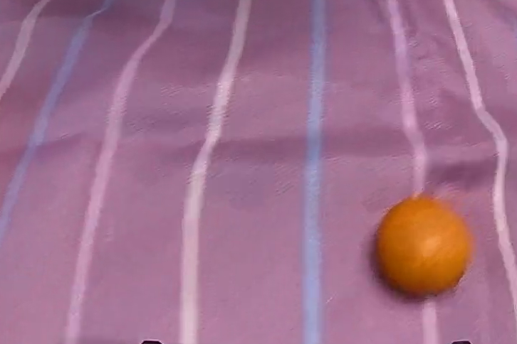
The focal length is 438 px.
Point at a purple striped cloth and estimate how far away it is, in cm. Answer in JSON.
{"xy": [237, 72], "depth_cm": 19.5}
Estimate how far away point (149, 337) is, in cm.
14.2
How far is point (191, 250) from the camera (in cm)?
15.7
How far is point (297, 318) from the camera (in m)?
0.15
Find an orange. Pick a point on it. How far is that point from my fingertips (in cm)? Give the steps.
Where the fingertips would meet: at (305, 343), depth ≈ 13.1 cm
Orange: at (424, 243), depth ≈ 13.9 cm
Ahead = object depth - fingertip depth = 13.9 - 13.1 = 0.8 cm
Right of the fingertips ≈ 3.9 cm
Down from the fingertips ≈ -3.0 cm
Total distance = √(ahead² + right² + down²) = √(0.8² + 3.9² + (-3.0)²) = 5.0 cm
